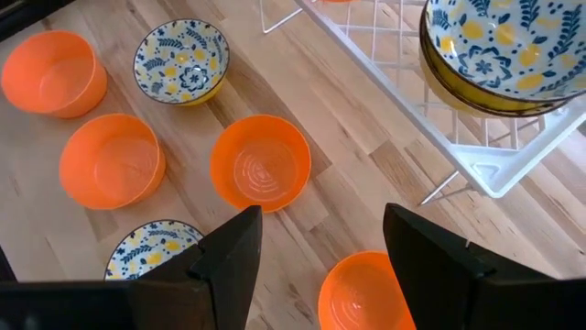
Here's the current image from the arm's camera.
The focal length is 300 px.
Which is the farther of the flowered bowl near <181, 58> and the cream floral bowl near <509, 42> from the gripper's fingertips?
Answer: The flowered bowl
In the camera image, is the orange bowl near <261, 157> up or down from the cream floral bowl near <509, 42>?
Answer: Down
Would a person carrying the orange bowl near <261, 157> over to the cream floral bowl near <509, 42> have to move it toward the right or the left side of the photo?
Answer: Right
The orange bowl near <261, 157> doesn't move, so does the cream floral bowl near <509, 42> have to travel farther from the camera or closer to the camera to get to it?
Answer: Farther
